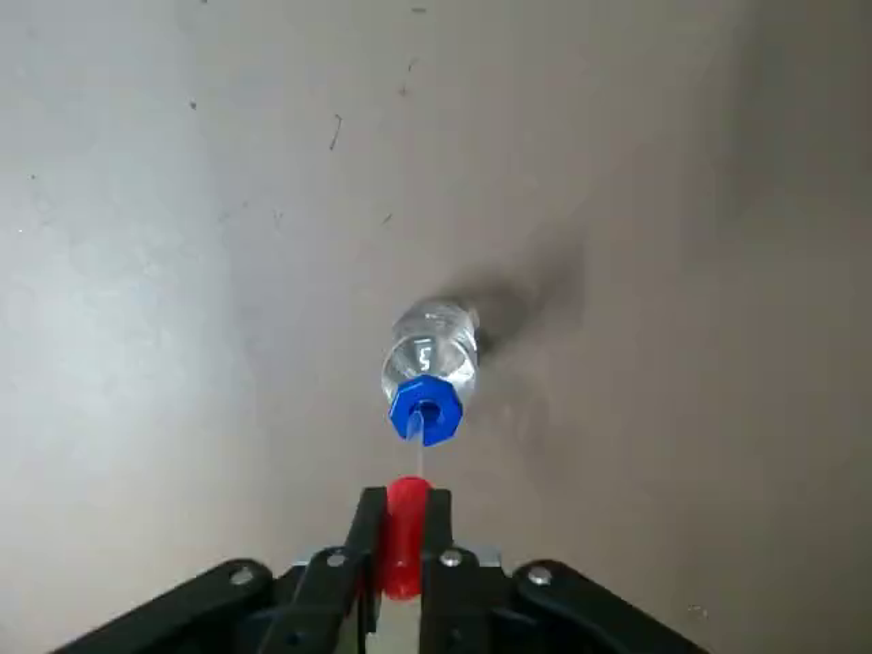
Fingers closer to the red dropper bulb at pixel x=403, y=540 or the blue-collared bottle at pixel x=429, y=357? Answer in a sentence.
Between the blue-collared bottle at pixel x=429, y=357 and the red dropper bulb at pixel x=403, y=540, my fingertips are closest to the red dropper bulb.
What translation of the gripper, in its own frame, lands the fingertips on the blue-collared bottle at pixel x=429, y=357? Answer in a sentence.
In the gripper's own frame, the offset from the fingertips to the blue-collared bottle at pixel x=429, y=357 is 0.4 cm to the right, 2.4 cm up and 13.6 cm forward.
